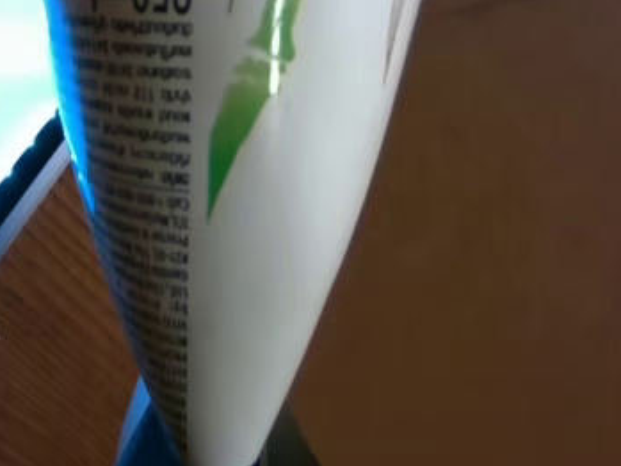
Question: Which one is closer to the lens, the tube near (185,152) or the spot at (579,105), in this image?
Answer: The tube near (185,152)

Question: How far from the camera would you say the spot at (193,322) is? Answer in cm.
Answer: Around 6.2 centimeters

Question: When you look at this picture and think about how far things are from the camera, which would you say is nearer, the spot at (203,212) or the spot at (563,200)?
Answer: The spot at (203,212)

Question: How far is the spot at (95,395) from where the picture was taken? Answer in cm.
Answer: Around 24.4 centimeters

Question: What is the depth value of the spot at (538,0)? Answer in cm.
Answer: Around 19.2 centimeters

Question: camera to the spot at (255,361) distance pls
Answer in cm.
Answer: Around 6.6 centimeters

